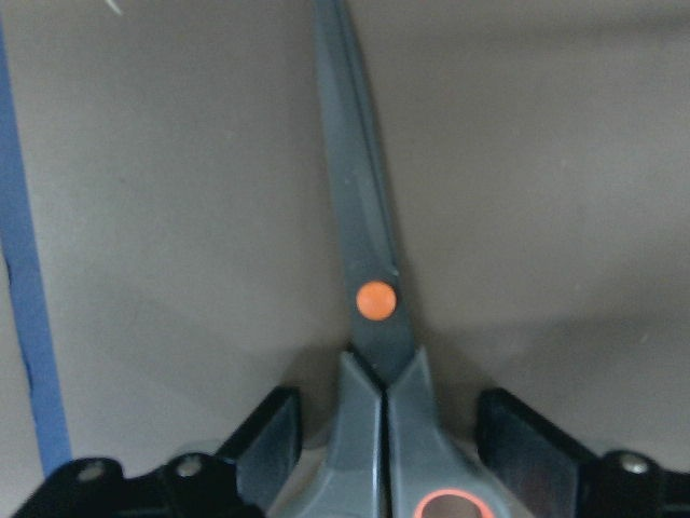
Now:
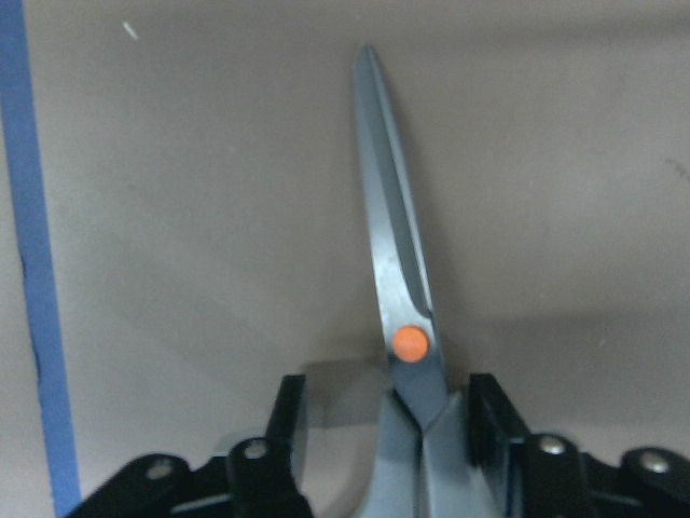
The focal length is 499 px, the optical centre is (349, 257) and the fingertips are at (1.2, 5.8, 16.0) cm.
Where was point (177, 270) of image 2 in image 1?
[173, 270]
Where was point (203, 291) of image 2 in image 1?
[201, 293]
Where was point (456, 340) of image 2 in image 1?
[467, 349]
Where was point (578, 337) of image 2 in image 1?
[616, 343]
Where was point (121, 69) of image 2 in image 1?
[105, 48]
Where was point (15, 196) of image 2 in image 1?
out of view
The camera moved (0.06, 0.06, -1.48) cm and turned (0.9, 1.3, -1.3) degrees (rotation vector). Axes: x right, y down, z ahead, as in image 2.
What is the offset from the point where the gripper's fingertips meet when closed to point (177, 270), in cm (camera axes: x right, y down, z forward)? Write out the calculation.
Match in image 1: (173, 270)
Lens distortion: small
With the camera's turn undone = (173, 270) rotated by (-0.9, -1.3, 1.3) degrees = (160, 274)
Parallax in x = 160 - 177 = -17 px
Pixels from centre = 160 - 349 = -189 px
Depth = (focal length * move right - pixels from centre * move ahead) / parallax = (499 * 0.06 - (-189) * (-1.48)) / (-17) = (29.94 - 279.72) / (-17) = -249.78 / (-17) = 14.7 cm
Right of the camera = (x - centre x) * depth / focal length = (177 - 349) * 14.7 / 499 = -5.1 cm
Down from the camera = (y - centre y) * depth / focal length = (270 - 257) * 14.7 / 499 = 0.4 cm
From the fingertips = (right, down, depth) - fingertips = (-5.1, 0.4, 14.7) - (1.2, 5.8, 16.0) = (-6.3, -5.4, -1.3) cm
Between the fingers? no
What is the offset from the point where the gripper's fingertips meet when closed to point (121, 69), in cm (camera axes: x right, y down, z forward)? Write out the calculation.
Match in image 1: (105, 48)
Lens distortion: small
With the camera's turn undone = (105, 48) rotated by (-0.9, -1.3, 1.3) degrees = (97, 49)
Parallax in x = 97 - 121 = -24 px
Pixels from centre = 97 - 349 = -252 px
Depth = (focal length * move right - pixels from centre * move ahead) / parallax = (499 * 0.06 - (-252) * (-1.48)) / (-24) = (29.94 - 372.96) / (-24) = -343.02 / (-24) = 14.3 cm
Right of the camera = (x - centre x) * depth / focal length = (121 - 349) * 14.3 / 499 = -6.5 cm
Down from the camera = (y - centre y) * depth / focal length = (69 - 257) * 14.3 / 499 = -5.4 cm
From the fingertips = (right, down, depth) - fingertips = (-6.5, -5.4, 14.3) - (1.2, 5.8, 16.0) = (-7.7, -11.2, -1.7) cm
Between the fingers? no
